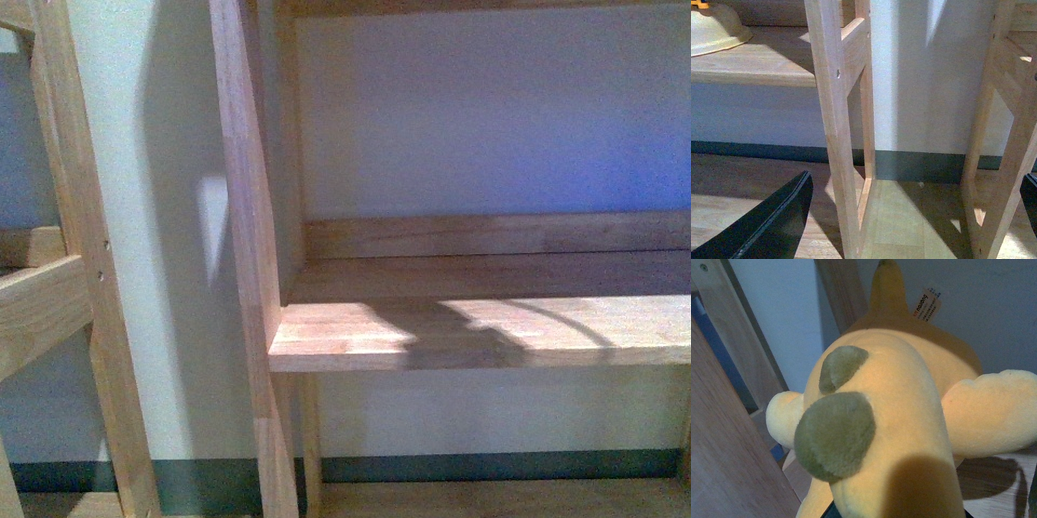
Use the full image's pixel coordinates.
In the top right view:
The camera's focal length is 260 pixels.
**What planar nudge makes the fingers point straight at the cream bowl at column 710, row 31?**
Left: 27.9 cm; up: 0.3 cm.

**Give the along-axis distance from the fingertip plane to the cream bowl at column 710, row 31.**
~32.8 cm.

